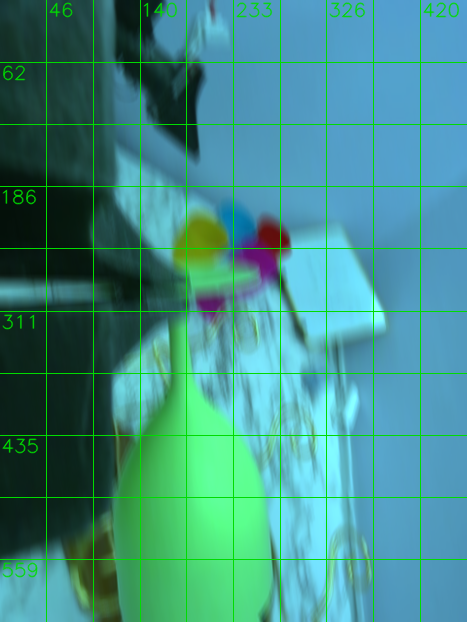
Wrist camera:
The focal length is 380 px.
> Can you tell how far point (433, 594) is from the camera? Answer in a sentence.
Point (433, 594) sits 575 mm from the camera.
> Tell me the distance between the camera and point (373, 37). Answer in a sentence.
The distance from the camera to point (373, 37) comes out to 708 mm.
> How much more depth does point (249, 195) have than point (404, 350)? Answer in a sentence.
The range offset of point (249, 195) beyond point (404, 350) is 157 mm.
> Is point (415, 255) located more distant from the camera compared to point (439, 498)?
Yes
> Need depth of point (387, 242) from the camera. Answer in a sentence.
The camera sees point (387, 242) at a depth of 1043 mm.
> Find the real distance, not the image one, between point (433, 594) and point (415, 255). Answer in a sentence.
As the crow flies, point (433, 594) to point (415, 255) is 687 mm.
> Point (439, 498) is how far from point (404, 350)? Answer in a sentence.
The segment joining point (404, 350) and point (439, 498) has a length of 305 mm.
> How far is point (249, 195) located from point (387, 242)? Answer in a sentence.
A string stretched from point (249, 195) to point (387, 242) would measure 399 mm.
